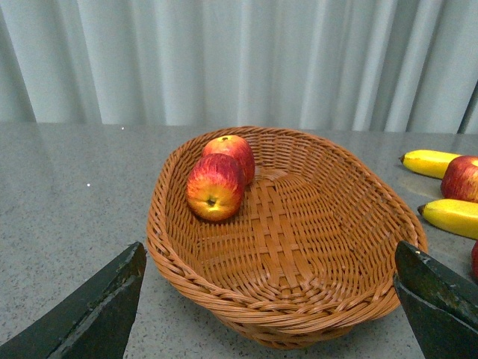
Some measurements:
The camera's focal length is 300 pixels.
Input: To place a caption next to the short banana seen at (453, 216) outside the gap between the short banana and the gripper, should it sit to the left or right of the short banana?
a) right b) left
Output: a
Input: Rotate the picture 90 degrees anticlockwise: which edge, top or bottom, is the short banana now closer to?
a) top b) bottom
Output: a
